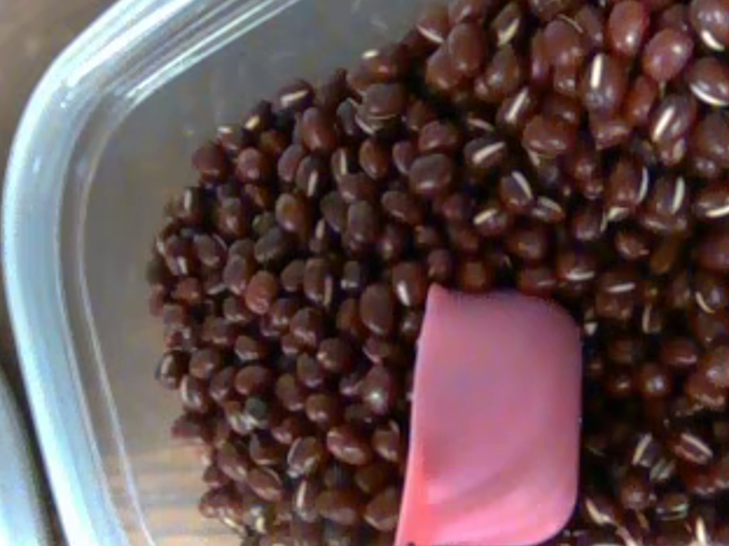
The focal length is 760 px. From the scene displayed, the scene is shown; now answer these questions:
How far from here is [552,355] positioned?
105mm

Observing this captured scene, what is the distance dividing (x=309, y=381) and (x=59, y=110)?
2.41 inches

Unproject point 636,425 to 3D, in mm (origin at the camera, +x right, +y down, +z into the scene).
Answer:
(40, 22, 106)

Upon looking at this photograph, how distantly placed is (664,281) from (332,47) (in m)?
0.07

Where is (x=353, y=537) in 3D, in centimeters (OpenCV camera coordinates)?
(-0.2, 4.6, 13.0)

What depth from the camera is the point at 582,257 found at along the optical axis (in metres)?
0.11

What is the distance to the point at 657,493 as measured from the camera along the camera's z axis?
104mm

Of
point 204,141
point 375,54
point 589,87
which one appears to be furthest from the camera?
point 204,141

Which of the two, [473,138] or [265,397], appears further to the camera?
[265,397]

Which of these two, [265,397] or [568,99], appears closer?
[568,99]

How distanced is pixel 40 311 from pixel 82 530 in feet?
0.13

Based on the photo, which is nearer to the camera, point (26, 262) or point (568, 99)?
point (568, 99)

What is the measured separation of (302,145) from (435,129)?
0.03 metres

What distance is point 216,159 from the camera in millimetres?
145

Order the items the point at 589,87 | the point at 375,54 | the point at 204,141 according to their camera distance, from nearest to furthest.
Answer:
1. the point at 589,87
2. the point at 375,54
3. the point at 204,141

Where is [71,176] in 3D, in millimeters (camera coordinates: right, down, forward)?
(-51, -17, 139)

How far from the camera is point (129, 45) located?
0.398 feet

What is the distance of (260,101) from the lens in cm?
13.8

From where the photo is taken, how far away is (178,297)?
5.92 inches

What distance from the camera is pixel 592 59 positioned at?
10.2cm

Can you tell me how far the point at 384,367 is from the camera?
4.82 inches

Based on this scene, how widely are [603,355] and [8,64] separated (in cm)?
23.8

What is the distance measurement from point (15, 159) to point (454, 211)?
0.08 metres
